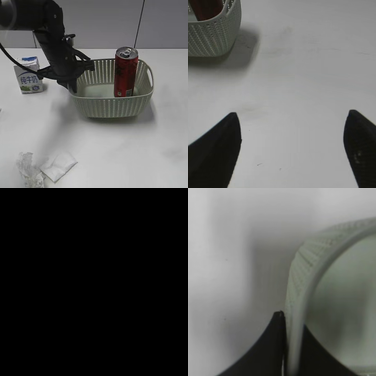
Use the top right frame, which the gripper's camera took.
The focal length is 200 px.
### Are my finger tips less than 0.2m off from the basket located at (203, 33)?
Nope

